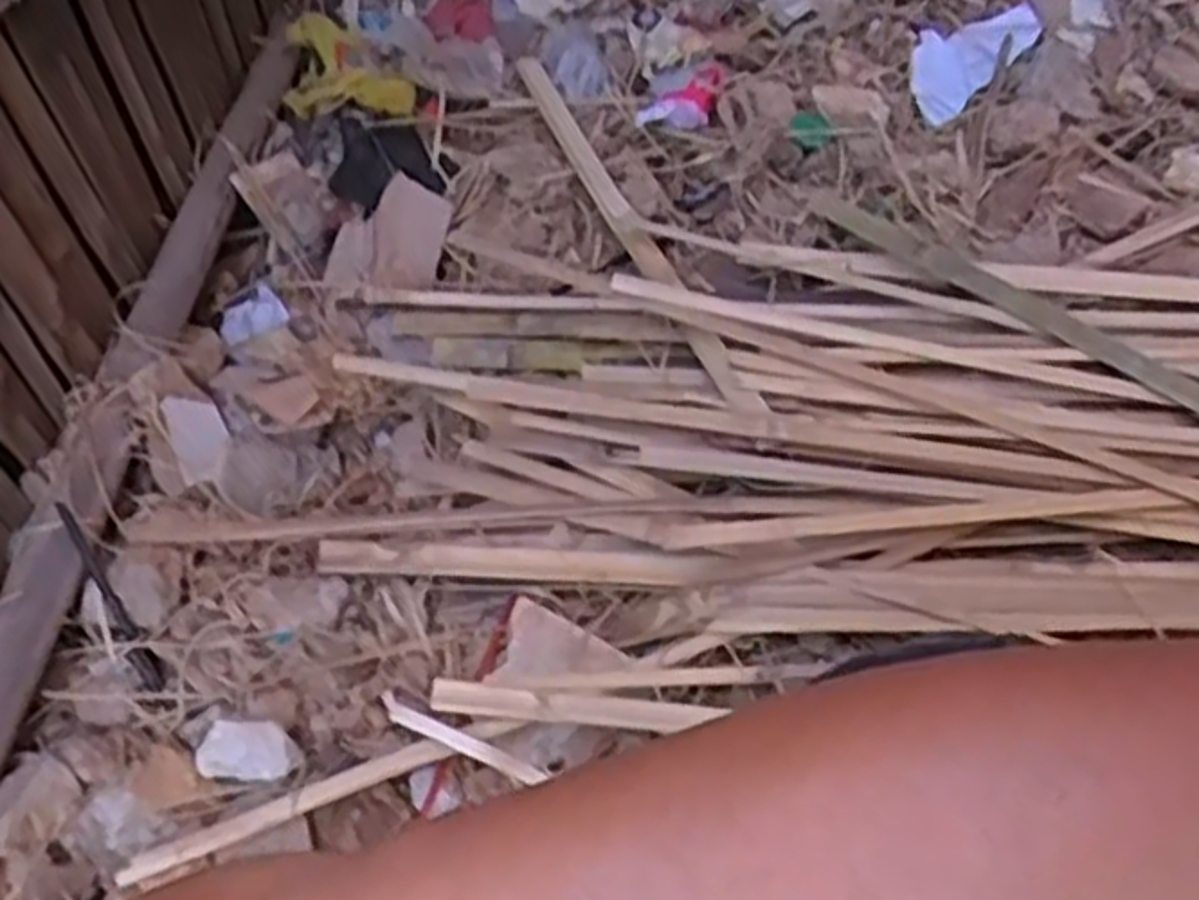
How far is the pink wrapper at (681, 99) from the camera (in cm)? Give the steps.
Edge pixels: (636, 124), (719, 66)
True size ≈ 9.6 cm
Size in pixels = √((719 - 636)² + (124 - 66)²) = 101 px
Focal length ≈ 1200 px
Distance = focal length · true size / size in pixels = 1200 · 9.6 / 101 = 114.1 cm
